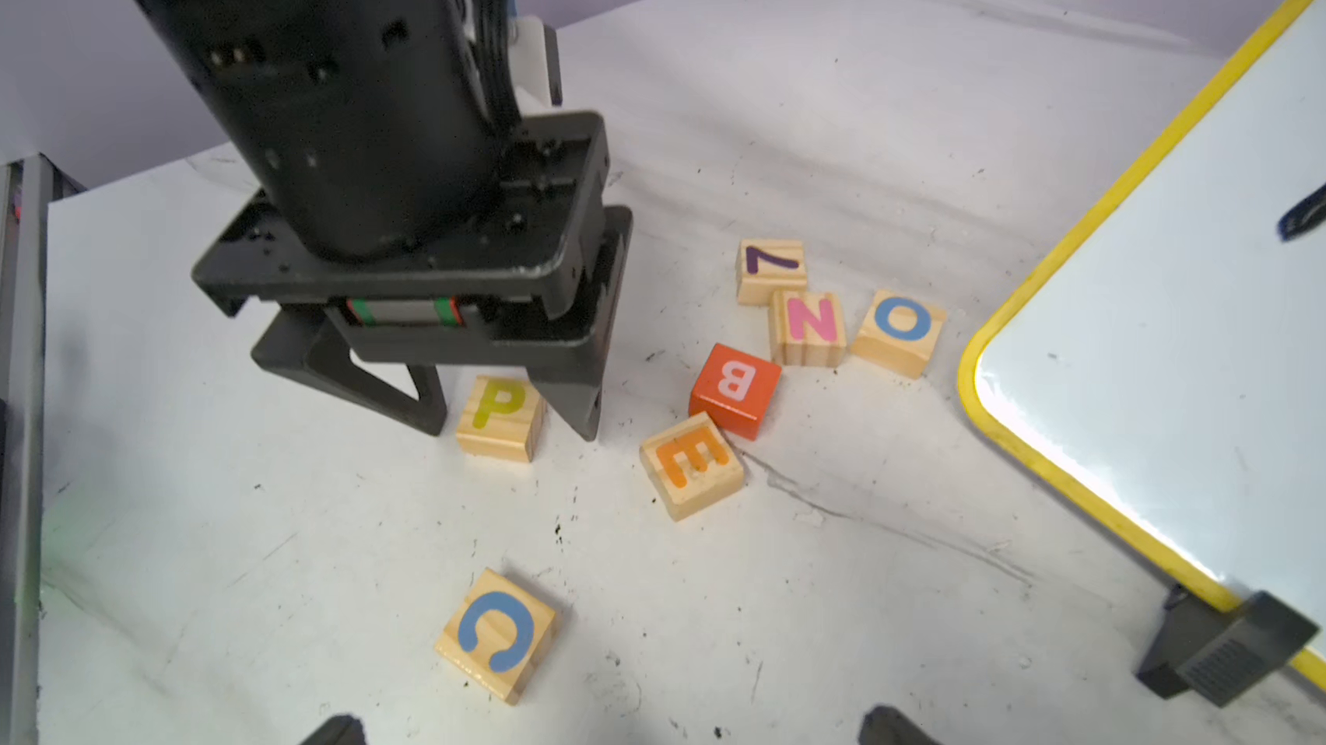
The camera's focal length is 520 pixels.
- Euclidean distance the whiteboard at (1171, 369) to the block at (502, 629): 22.8 cm
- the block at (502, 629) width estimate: 3.1 cm
